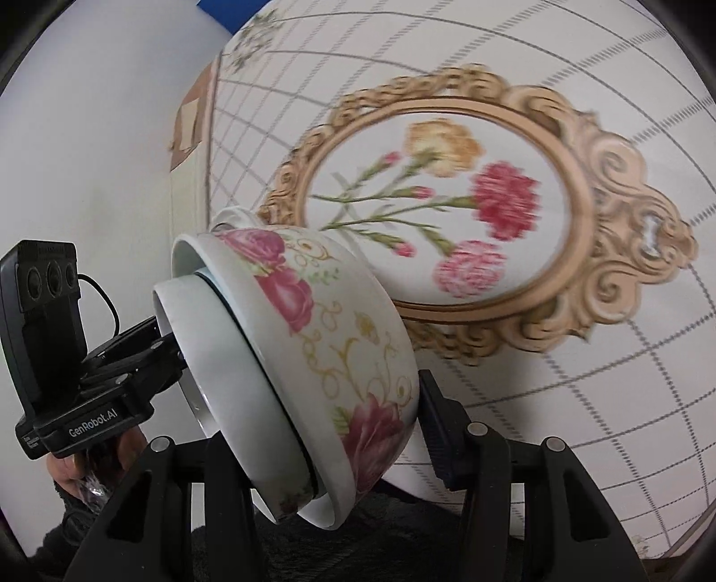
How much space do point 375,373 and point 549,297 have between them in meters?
0.13

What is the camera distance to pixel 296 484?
0.221 feet

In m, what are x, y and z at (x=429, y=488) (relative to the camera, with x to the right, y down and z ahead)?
(0.076, 0.190, 0.231)

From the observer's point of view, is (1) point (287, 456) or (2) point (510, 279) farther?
(2) point (510, 279)

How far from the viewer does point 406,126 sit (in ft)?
0.56

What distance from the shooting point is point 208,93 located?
38.7 centimetres

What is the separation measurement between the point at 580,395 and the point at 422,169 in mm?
189

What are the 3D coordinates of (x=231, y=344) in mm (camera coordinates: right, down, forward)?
(-32, 10, 65)

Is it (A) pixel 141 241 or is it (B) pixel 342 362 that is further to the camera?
(A) pixel 141 241

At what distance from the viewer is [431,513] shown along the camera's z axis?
231mm

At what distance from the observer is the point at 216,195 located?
1.313 ft

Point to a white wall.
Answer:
(90,134)

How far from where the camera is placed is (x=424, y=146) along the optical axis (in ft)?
0.55

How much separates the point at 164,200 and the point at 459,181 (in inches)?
31.89

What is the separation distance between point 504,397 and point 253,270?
0.595ft

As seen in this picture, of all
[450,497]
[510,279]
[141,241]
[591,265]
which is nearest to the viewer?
[591,265]

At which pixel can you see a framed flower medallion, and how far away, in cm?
[447,201], 16.7 cm

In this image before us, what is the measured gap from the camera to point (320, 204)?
244 millimetres

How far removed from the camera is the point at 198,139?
1.420ft

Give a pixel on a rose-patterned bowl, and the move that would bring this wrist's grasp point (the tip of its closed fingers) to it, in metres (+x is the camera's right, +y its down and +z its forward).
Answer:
(339, 340), offset (-0.005, -0.027, -0.054)
